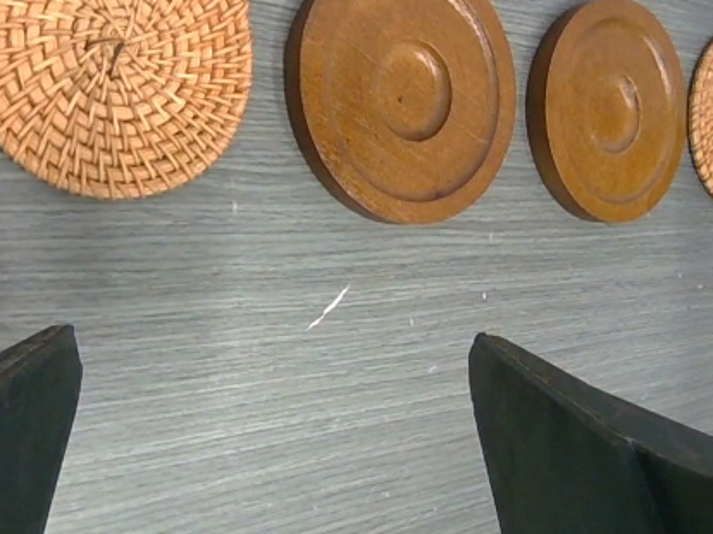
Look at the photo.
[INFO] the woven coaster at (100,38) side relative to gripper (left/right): Left
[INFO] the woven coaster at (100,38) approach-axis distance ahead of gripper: 108 millimeters
